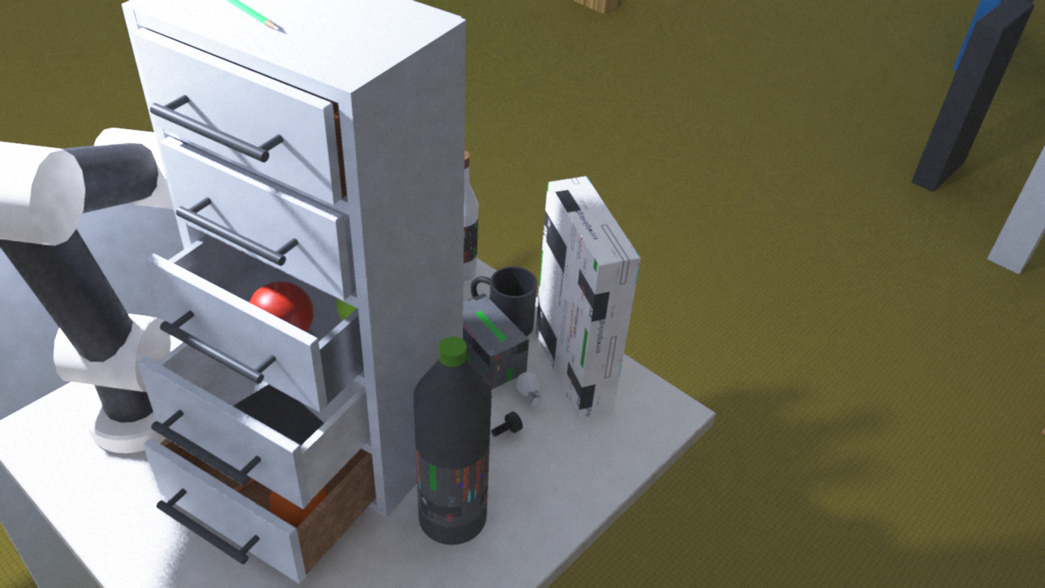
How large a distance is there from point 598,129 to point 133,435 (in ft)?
7.819

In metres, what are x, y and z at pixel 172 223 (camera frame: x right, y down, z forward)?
(-0.604, -0.122, 1.581)

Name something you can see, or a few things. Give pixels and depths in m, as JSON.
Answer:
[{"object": "mug", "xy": [512, 286], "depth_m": 1.444}, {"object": "bulb", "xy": [529, 387], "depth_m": 1.319}]

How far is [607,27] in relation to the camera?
3.935 meters

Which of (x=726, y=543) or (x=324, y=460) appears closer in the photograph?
(x=324, y=460)

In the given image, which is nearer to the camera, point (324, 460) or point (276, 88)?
point (276, 88)

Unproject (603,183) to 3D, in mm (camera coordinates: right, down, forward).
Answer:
(271, -369, 3065)

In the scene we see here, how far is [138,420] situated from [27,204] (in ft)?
1.426

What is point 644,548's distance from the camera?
6.665 feet

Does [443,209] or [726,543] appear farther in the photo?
[726,543]

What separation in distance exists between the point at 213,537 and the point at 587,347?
0.516 metres

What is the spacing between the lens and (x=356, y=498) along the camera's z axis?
44.56 inches

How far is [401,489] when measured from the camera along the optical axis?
3.877 feet

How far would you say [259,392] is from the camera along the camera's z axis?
1130mm

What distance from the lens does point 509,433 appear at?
1288 mm

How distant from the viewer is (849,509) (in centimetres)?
213.6

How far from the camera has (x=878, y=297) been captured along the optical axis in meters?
2.704

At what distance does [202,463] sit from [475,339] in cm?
40.3
